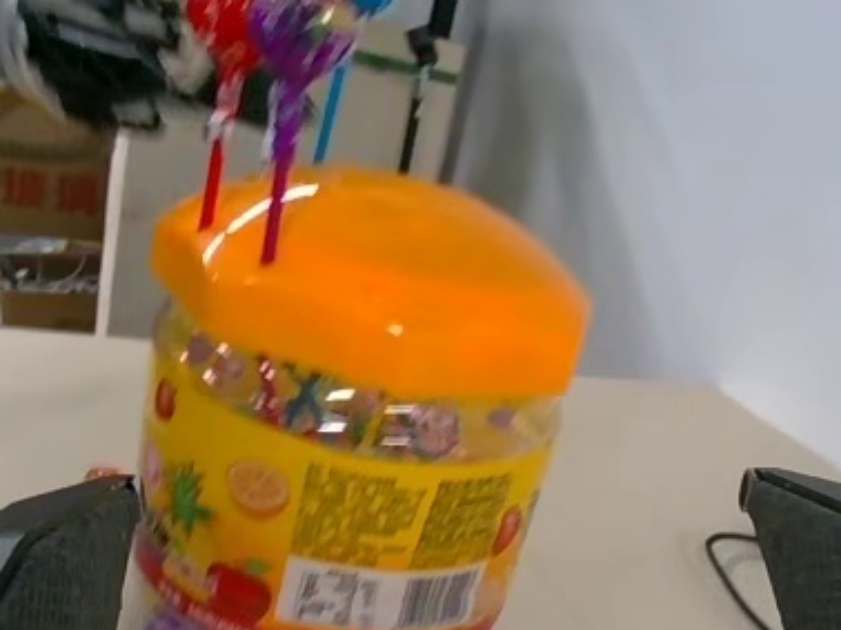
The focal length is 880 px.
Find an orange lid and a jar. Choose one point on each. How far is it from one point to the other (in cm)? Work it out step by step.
Orange lid: at (403, 288), depth ≈ 24.1 cm
Jar: at (354, 408), depth ≈ 24.4 cm
Offset across the image ≈ 3.6 cm
Depth offset = 24.4 − 24.1 = 0.3 cm
Straight-line distance = √(offset across the image² + depth offset²) = √(3.6² + 0.3²) = 3.6 cm
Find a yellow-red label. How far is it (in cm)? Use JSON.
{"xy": [314, 553], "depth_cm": 25.7}
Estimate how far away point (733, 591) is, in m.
0.52
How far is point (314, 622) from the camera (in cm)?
26.8
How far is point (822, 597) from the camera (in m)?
0.09
